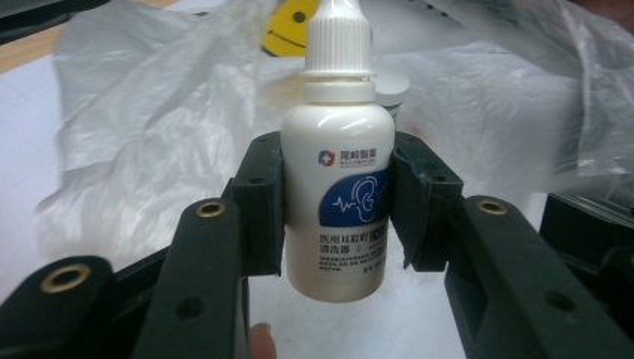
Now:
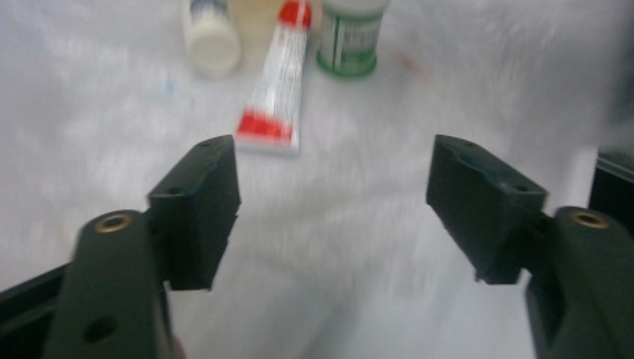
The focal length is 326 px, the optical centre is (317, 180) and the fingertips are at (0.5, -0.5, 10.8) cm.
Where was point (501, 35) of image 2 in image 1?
[481, 108]
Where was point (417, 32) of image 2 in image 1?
[422, 105]
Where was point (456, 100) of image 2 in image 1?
[451, 157]
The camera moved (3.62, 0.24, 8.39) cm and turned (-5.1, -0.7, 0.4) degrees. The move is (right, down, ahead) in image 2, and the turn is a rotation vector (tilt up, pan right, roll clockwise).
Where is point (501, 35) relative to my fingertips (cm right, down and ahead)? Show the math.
Same point in image 1: (481, 108)
Lens distortion: small
Corrected for the turn = (481, 108) rotated by (5.1, 0.7, -0.4) degrees = (489, 75)
Parallax in y = 75 - 35 = 40 px
Pixels from centre = 75 - 180 = -105 px
Depth = (focal length * move down - pixels from centre * move ahead) / parallax = (326 * 0.24 - (-105) * 8.39) / 40 = (78.24 - (-880.95)) / 40 = 959.19 / 40 = 24.0 cm
Right of the camera: about 13.7 cm
Down from the camera: about -10.8 cm
Offset = (right, down, depth) - fingertips = (13.7, -10.8, 24.0) - (0.5, -0.5, 10.8) = (13.2, -10.3, 13.2) cm
Would closing now pinch that exact spot? no
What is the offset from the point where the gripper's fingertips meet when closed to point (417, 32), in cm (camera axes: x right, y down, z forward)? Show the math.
Same point in image 1: (422, 105)
Lens distortion: small
Corrected for the turn = (422, 105) rotated by (5.1, 0.7, -0.4) degrees = (428, 73)
Parallax in y = 73 - 32 = 41 px
Pixels from centre = 73 - 180 = -107 px
Depth = (focal length * move down - pixels from centre * move ahead) / parallax = (326 * 0.24 - (-107) * 8.39) / 41 = (78.24 - (-897.73)) / 41 = 975.97 / 41 = 23.8 cm
Right of the camera = (x - centre x) * depth / focal length = (417 - 317) * 23.8 / 326 = 7.3 cm
Down from the camera = (y - centre y) * depth / focal length = (32 - 180) * 23.8 / 326 = -10.8 cm
Offset = (right, down, depth) - fingertips = (7.3, -10.8, 23.8) - (0.5, -0.5, 10.8) = (6.8, -10.3, 13.0) cm
Would closing now pinch that exact spot? no
